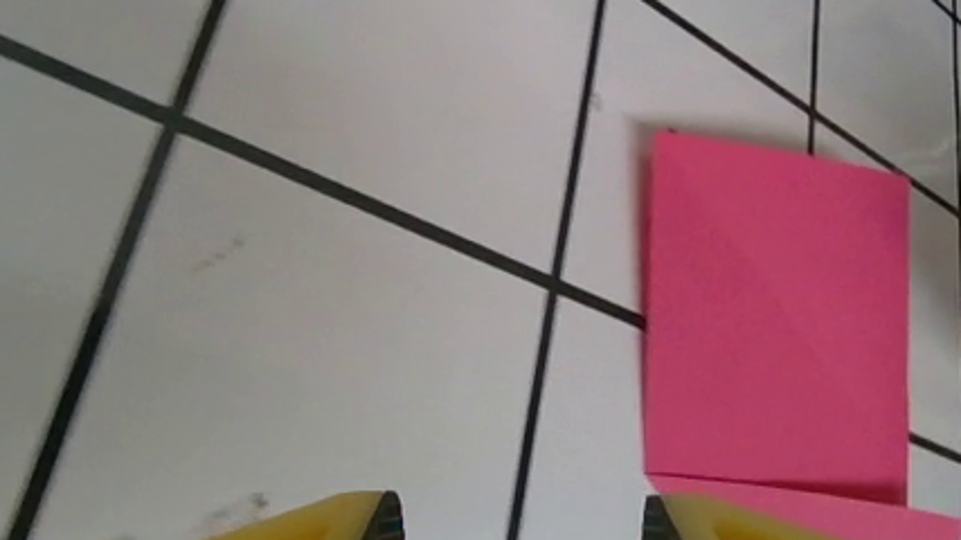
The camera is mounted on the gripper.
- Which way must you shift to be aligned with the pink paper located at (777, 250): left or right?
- I'm going with right.
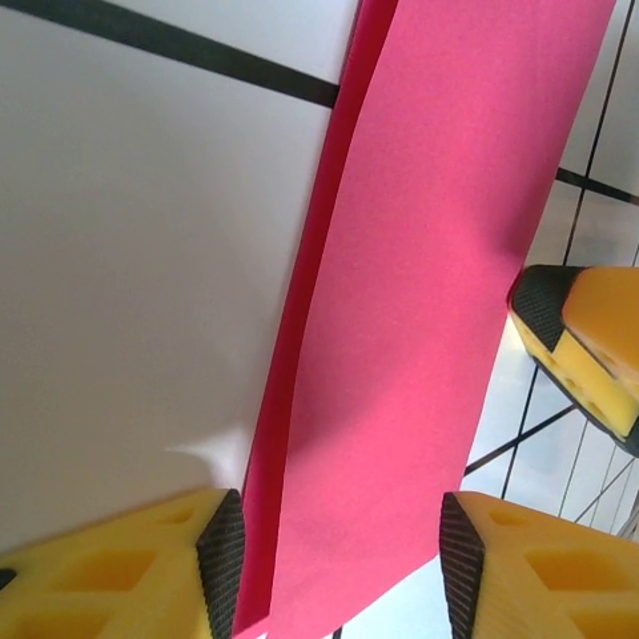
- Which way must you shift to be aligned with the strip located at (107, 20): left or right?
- I'm going with left.
